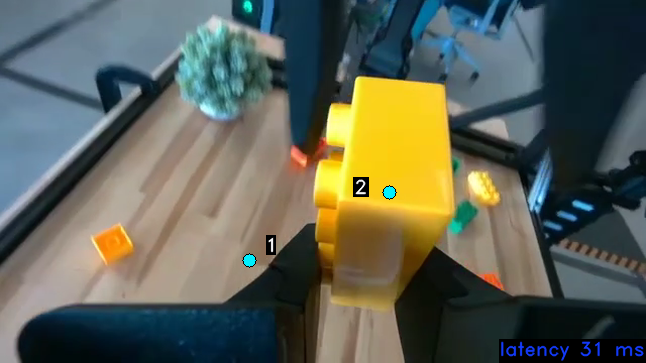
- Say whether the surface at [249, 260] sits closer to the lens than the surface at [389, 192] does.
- No.
